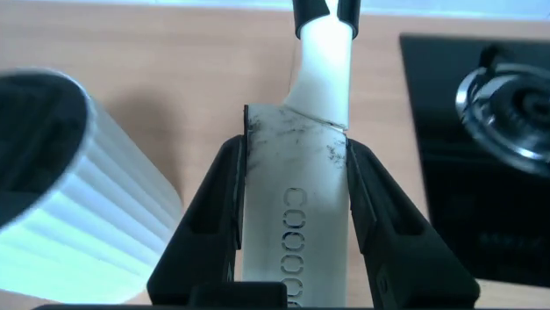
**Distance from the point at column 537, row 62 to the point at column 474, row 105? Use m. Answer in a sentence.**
The segment joining the point at column 474, row 105 and the point at column 537, row 62 has a length of 0.166 m.

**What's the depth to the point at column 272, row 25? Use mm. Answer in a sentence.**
The point at column 272, row 25 sits 584 mm from the camera.

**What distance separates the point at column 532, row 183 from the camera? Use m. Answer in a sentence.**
In camera coordinates, the point at column 532, row 183 has a depth of 0.392 m.

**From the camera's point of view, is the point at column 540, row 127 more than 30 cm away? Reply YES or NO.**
YES

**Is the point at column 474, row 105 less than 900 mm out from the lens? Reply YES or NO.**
YES

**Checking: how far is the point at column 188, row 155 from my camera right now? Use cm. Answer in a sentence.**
The point at column 188, row 155 is at a depth of 46.3 cm.

